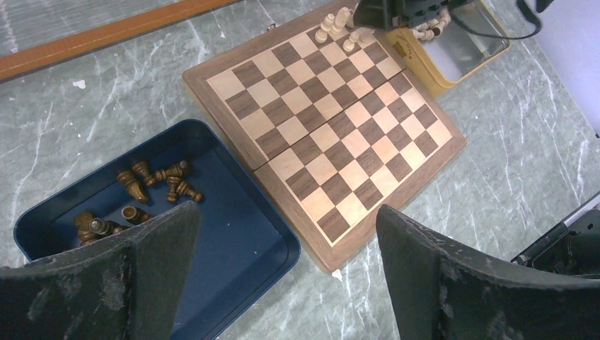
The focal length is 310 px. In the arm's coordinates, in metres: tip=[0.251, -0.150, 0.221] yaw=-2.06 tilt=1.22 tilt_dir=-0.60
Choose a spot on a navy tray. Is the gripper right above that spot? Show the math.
Navy tray: at (246, 253)
Where the gripper would land: (240, 244)
Offset right in the picture ≈ 0.007 m
Offset up in the picture ≈ -0.009 m
Picture right, in the arm's axes = (cos(yaw), sin(yaw)) = (cos(-2.06), sin(-2.06)) = (-0.470, -0.883)
Picture up, in the arm's axes = (-sin(yaw), cos(yaw)) = (0.883, -0.470)
Move = offset right × picture right + offset up × picture up = 0.007 × (-0.470, -0.883) + (-0.009) × (0.883, -0.470) = (-0.011, -0.002) m
Target = tip + move = (0.251, -0.150) + (-0.011, -0.002) = (0.240, -0.152) m
Length of the move = √((-0.011)² + (-0.002)²) = 0.011 m
Lined up (within 0.02 m)? 0.011 < 0.02, so yes
